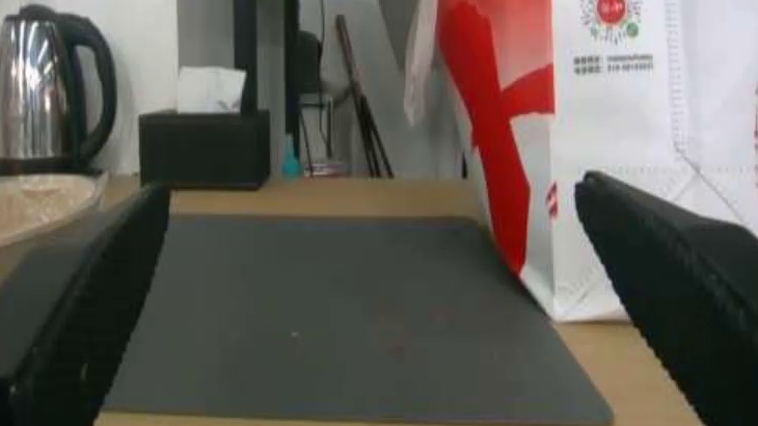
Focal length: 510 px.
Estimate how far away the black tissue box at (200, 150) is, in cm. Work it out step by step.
Actual size ≈ 21.6 cm
Opposite edges: (139, 150), (270, 150)
Apparent size = 270 - 139 = 131 px
Distance from the camera = focal length · actual size / apparent size = 510 · 21.6 / 131 = 84.1 cm
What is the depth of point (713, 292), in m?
0.083
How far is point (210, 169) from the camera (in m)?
0.835
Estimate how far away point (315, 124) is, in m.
2.190
